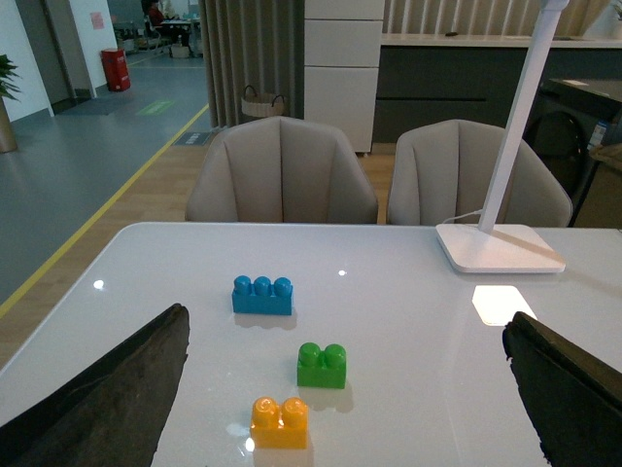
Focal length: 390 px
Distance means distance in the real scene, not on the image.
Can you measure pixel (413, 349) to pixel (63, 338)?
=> 21 inches.
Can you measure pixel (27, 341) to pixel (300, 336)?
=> 16 inches.
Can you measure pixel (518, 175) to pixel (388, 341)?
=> 26 inches.
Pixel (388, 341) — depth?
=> 23 inches.
